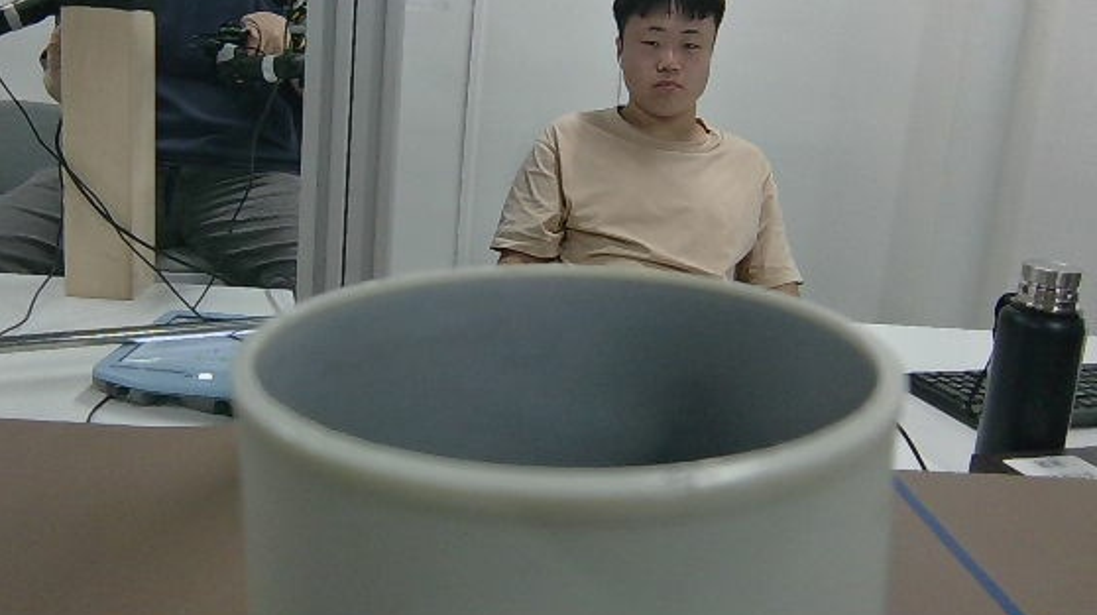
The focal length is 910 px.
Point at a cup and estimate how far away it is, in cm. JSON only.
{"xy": [696, 439], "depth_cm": 14.8}
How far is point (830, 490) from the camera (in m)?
0.096
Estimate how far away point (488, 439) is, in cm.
15.3
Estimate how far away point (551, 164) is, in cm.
175.3
